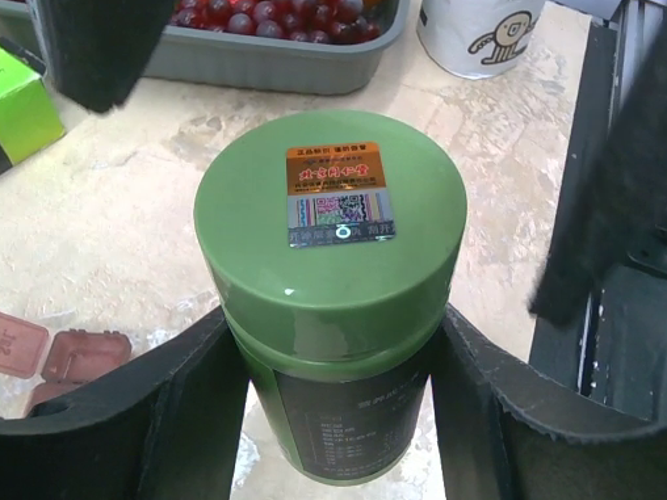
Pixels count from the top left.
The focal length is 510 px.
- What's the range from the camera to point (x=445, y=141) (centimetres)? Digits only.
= 41.9
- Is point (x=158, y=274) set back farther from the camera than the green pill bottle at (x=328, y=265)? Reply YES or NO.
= YES
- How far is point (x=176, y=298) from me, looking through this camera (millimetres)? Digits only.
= 325
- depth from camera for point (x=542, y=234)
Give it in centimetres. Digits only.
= 37.9
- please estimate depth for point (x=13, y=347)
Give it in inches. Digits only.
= 10.6
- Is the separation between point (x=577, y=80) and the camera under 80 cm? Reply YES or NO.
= YES
